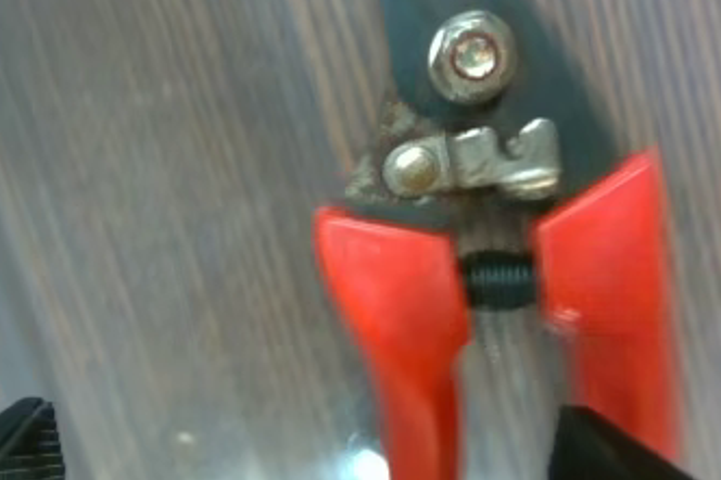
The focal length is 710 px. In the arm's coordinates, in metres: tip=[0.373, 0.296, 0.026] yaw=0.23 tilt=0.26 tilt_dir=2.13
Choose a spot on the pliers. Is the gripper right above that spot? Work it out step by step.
Pliers: pixel (496, 140)
Spot straight below the gripper: (320, 337)
Gap right in the picture ≈ 0.026 m
Gap up in the picture ≈ 0.038 m
Picture right, in the arm's axes = (cos(yaw), sin(yaw)) = (cos(0.23), sin(0.23)) = (0.974, 0.228)
Picture up, in the arm's axes = (-sin(yaw), cos(yaw)) = (-0.228, 0.974)
Move = gap right × picture right + gap up × picture up = 0.026 × (0.974, 0.228) + 0.038 × (-0.228, 0.974) = (0.017, 0.043) m
Target = tip + move = (0.373, 0.296) + (0.017, 0.043) = (0.390, 0.339) m
Distance to move = √(0.017² + 0.043²) = 0.046 m
Lined up (within 0.02 m)? 0.046 ≥ 0.02, so no
